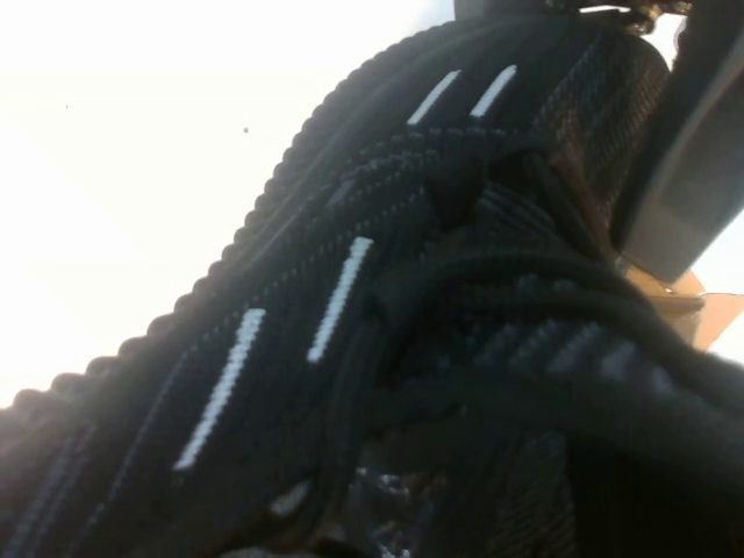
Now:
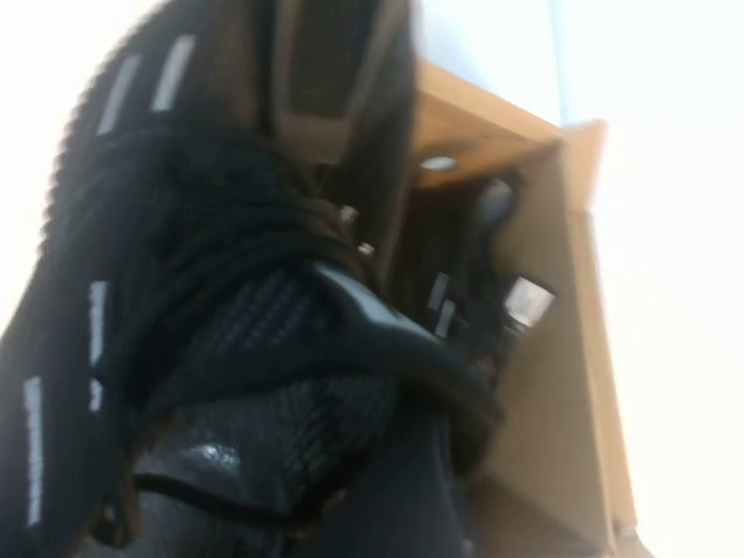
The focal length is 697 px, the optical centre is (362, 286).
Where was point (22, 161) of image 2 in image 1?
[213, 119]
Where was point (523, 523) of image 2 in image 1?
out of view
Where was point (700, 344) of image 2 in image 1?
out of view
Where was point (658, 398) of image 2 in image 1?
out of view
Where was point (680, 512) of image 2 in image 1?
out of view
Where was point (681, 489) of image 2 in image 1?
out of view
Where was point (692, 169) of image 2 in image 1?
out of view
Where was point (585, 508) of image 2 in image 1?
out of view
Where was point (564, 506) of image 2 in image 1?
out of view
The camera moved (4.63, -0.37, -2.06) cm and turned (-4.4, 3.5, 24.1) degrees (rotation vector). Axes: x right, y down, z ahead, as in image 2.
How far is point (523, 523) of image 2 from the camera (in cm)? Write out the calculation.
In image 1: out of view, so can't triangulate
Depth by eye ≈ 50.8 cm
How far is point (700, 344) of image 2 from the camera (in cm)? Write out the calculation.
In image 1: out of view, so can't triangulate
Depth by eye ≈ 67.3 cm
